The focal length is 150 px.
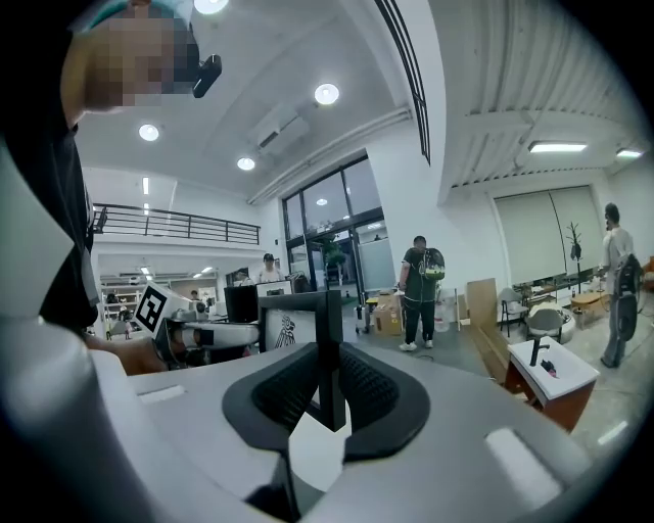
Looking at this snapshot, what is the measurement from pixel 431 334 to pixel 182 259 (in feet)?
21.84

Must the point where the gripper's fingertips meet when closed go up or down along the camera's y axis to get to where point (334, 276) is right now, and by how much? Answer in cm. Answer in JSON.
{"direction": "down", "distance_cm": 29.2}

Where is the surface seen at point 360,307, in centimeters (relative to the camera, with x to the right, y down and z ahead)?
(68.7, 85.8, 303.8)

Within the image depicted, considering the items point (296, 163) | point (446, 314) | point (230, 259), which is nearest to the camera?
point (446, 314)

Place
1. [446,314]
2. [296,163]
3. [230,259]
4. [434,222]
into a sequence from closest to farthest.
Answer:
[446,314] → [434,222] → [296,163] → [230,259]

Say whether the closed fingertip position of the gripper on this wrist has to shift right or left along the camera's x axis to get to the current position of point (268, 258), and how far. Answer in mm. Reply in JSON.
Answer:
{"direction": "left", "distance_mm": 970}

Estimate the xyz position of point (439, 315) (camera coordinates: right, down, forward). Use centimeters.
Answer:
(202.5, 88.0, 232.6)

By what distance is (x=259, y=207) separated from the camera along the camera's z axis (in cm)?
630.9

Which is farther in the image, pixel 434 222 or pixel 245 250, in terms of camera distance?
pixel 245 250

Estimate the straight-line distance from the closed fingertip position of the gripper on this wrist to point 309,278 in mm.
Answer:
4928

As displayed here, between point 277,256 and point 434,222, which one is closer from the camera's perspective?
point 434,222

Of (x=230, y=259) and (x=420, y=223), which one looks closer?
(x=420, y=223)

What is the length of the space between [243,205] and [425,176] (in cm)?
644.3

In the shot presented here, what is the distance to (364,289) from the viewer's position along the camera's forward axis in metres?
4.04

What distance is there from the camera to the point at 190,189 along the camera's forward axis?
4.09 metres

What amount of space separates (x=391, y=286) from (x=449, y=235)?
1753 millimetres

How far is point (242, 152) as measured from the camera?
415.7 cm

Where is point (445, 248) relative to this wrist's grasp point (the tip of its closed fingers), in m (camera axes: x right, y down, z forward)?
(2.457, -0.408, 2.618)

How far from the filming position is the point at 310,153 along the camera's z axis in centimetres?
423.8

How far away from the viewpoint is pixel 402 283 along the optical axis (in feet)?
6.77

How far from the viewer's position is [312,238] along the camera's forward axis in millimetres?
4967

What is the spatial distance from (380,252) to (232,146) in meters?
5.63

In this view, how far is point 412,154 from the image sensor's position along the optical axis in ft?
9.58

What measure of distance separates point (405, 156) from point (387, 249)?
2.35 m

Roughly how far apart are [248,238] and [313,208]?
2.88 m

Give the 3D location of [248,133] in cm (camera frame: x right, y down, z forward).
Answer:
(-219.4, -375.7, 329.5)

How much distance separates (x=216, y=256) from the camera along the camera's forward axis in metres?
4.49
